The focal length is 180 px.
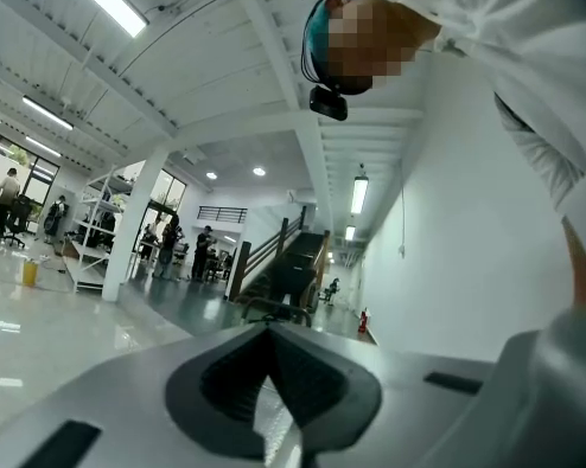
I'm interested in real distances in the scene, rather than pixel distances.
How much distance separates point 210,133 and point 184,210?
4762 mm

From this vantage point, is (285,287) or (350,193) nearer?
(285,287)

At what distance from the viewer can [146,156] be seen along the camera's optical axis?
7.901 ft

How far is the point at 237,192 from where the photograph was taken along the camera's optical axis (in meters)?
6.182

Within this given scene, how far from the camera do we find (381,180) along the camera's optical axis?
2.820m

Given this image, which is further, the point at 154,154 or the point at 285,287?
the point at 154,154

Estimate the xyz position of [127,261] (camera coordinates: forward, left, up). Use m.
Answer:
(1.983, 2.430, -0.405)

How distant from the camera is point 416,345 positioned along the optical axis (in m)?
1.135

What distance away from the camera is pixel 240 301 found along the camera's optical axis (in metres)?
3.388

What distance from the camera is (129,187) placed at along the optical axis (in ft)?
7.185

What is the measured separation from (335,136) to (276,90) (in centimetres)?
90.7

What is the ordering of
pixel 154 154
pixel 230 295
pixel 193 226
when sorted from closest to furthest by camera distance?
1. pixel 154 154
2. pixel 230 295
3. pixel 193 226

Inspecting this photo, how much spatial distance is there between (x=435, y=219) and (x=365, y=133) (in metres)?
1.320

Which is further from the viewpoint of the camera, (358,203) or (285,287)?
(358,203)

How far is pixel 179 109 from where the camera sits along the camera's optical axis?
184.2 centimetres

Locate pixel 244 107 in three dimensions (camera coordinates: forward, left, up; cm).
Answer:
(183.0, 53.6, 152.8)

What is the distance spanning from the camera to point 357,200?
2890 millimetres

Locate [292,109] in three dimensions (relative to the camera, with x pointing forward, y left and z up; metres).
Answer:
(1.589, -0.021, 1.244)

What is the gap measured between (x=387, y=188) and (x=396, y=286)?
5.844 feet

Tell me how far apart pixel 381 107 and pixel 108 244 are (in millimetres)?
6110

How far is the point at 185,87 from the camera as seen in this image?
1.509 m

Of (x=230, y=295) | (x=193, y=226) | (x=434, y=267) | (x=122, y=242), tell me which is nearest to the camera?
(x=434, y=267)

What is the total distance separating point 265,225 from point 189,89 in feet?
11.036
